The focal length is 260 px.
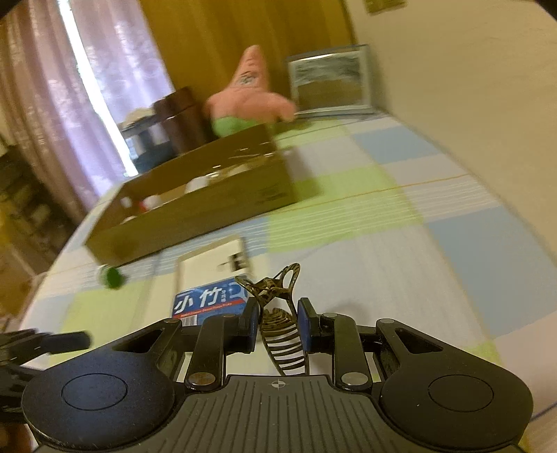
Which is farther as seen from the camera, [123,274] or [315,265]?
[123,274]

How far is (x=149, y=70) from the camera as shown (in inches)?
45.39

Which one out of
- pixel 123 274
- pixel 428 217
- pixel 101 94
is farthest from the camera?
pixel 101 94

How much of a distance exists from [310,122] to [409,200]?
393 mm

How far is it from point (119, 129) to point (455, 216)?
1.619 meters

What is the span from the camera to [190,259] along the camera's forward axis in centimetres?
31.9

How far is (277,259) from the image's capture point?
0.276m

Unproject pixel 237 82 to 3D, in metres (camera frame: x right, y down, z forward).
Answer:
(-0.093, -0.374, 0.530)

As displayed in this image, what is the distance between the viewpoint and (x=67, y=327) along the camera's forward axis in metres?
0.289

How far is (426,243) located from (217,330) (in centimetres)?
22.4

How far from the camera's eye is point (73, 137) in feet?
4.300

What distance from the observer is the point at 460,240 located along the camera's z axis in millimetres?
215

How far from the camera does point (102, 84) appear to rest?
114.0 cm

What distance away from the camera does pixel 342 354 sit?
0.069 m

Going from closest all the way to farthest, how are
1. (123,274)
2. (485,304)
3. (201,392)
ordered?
1. (201,392)
2. (485,304)
3. (123,274)

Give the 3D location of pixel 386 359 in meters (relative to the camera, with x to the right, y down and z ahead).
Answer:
(0.034, 0.038, 0.072)

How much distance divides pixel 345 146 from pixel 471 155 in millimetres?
223

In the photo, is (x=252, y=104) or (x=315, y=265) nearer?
(x=315, y=265)

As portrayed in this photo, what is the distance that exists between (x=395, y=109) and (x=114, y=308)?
628 millimetres

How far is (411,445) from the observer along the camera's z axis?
3.3 cm

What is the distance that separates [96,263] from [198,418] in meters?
0.475

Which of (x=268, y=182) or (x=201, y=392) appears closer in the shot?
(x=201, y=392)

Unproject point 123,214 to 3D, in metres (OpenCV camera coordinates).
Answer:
(-0.307, -0.052, 0.457)
